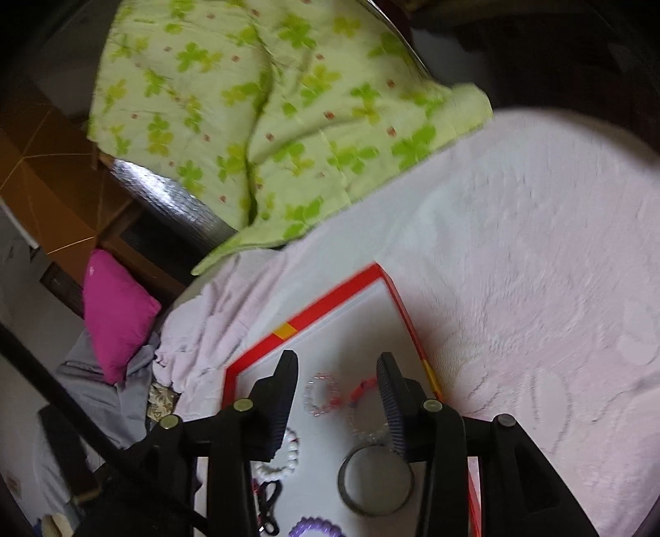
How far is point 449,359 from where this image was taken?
179 mm

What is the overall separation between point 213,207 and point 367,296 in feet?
2.029

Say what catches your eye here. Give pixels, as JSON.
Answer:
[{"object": "grey bangle", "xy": [375, 479]}, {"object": "purple coil band", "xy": [317, 525]}]

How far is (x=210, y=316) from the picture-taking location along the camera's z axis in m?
0.433

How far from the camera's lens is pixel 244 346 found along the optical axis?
42.6 cm

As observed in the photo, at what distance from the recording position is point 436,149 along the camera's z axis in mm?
346

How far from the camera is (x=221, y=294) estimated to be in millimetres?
450

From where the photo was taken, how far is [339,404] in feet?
0.702

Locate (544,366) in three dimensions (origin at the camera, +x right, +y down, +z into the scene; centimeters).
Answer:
(14.6, 5.2, 12.6)

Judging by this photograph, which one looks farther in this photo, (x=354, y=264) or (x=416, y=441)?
(x=354, y=264)

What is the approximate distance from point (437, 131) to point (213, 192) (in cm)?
59.7

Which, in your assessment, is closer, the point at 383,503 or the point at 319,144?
the point at 383,503

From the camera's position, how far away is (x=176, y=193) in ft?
2.371

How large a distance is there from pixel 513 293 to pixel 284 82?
0.673m

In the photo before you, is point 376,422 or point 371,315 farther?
point 371,315

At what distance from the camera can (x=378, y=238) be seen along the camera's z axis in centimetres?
32.5

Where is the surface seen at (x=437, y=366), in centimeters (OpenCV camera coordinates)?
(8.1, 5.9, 18.2)

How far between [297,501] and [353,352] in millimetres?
160
